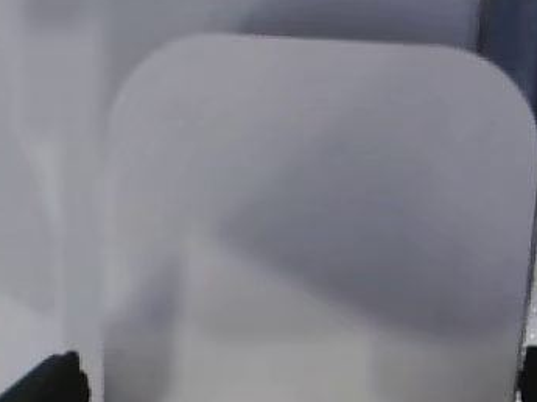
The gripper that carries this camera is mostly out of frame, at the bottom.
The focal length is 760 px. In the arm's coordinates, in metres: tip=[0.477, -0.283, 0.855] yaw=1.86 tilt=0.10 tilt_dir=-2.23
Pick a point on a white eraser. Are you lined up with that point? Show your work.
White eraser: pixel (319, 359)
Where the gripper would land: (299, 398)
Error right in the picture ≈ 0.004 m
Error up in the picture ≈ 0.010 m
Picture right, in the arm's axes = (cos(yaw), sin(yaw)) = (cos(1.86), sin(1.86)) = (-0.285, 0.958)
Picture up, in the arm's axes = (-sin(yaw), cos(yaw)) = (-0.958, -0.285)
Move = error right · picture right + error up · picture up = 0.004 · (-0.285, 0.958) + 0.010 · (-0.958, -0.285) = (-0.011, 0.001) m
Target = tip + move = (0.477, -0.283) + (-0.011, 0.001) = (0.466, -0.282) m
Distance to move = √((-0.011)² + 0.001²) = 0.011 m
Lined up (within 0.02 m)? 0.011 < 0.02, so yes
